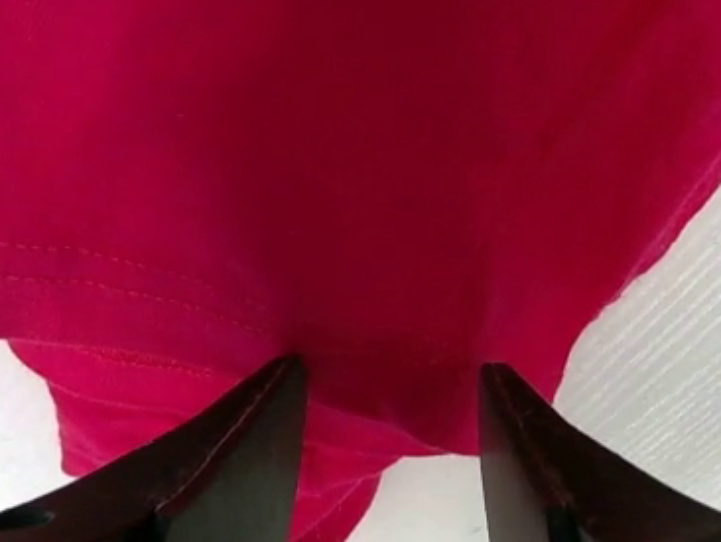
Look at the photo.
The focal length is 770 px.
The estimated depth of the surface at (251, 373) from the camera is 146 mm.
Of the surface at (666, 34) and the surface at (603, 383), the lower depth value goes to the surface at (666, 34).
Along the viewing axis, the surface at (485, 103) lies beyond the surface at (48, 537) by 56 mm.
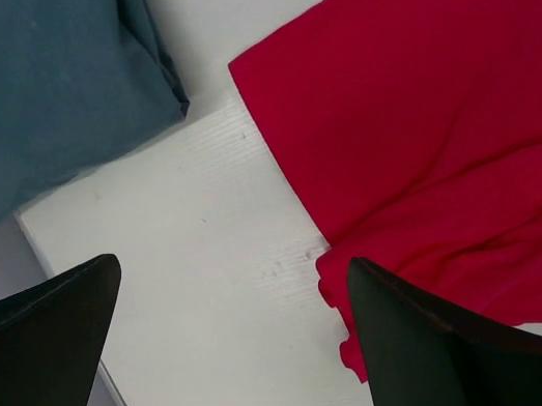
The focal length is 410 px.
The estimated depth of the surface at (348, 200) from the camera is 349 mm.
